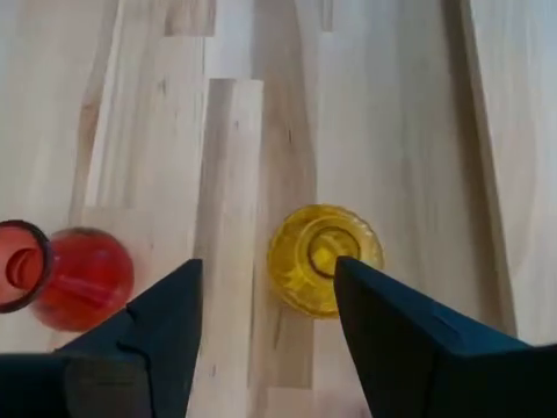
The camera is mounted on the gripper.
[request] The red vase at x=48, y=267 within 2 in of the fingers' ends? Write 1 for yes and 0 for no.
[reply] 0
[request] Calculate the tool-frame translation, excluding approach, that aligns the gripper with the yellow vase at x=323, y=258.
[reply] right by 1.2 in / down by 1.1 in
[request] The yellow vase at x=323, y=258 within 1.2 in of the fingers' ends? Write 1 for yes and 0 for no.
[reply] 0
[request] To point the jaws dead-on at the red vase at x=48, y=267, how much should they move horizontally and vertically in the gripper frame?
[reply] left by 3.8 in / down by 1.2 in
